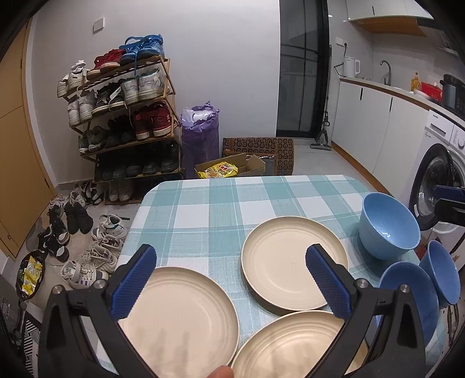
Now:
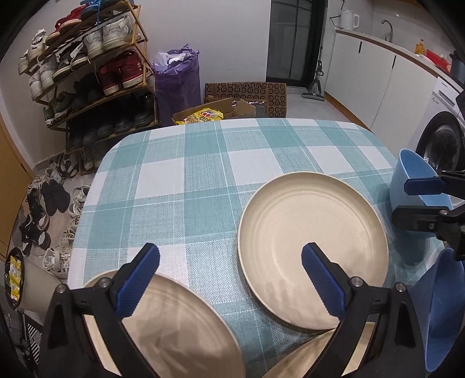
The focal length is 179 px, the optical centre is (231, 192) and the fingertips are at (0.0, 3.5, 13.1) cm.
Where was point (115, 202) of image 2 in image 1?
[158, 228]
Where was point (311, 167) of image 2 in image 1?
[297, 213]
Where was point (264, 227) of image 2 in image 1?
[259, 251]
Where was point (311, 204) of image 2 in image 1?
[293, 237]
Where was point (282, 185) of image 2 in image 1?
[272, 225]
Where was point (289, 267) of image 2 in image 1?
[275, 277]
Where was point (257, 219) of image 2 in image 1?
[255, 245]
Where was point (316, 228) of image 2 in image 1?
[295, 254]
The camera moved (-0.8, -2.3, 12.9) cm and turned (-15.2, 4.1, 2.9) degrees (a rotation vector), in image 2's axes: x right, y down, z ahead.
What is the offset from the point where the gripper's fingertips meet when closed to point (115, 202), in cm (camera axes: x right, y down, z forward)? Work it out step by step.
Same point in image 1: (158, 228)
Lens distortion: too large to triangulate
Depth ≈ 23.1 cm
Right of the camera ≈ -17.6 cm
Down from the camera ≈ 1.5 cm
From the fingertips = (right, down, depth) − fingertips = (-17.6, 1.5, 23.1) − (0.0, 3.5, 13.1) = (-17.6, -2.0, 10.0) cm
Between the fingers? no
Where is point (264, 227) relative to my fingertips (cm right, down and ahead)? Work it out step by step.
Same point in image 1: (259, 251)
Lens distortion: too large to triangulate
Depth ≈ 20.7 cm
Right of the camera ≈ 4.0 cm
Down from the camera ≈ 4.1 cm
From the fingertips = (right, down, depth) − fingertips = (4.0, 4.1, 20.7) − (0.0, 3.5, 13.1) = (4.0, 0.6, 7.6) cm
Between the fingers? no
